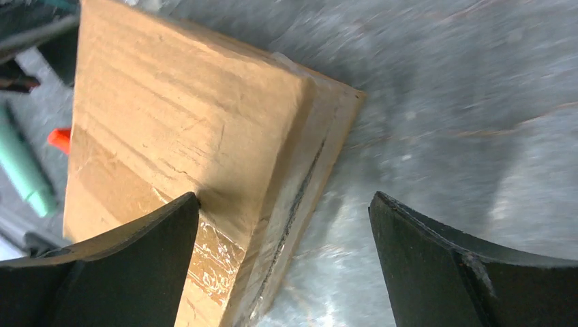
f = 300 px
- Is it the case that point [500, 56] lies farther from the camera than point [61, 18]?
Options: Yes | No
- No
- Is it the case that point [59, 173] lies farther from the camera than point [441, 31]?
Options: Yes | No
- Yes
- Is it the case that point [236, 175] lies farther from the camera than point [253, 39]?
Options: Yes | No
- No
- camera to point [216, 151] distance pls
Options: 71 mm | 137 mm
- 137 mm
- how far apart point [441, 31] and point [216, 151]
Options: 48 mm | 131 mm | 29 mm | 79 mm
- 131 mm
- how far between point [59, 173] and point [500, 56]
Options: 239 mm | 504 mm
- 504 mm
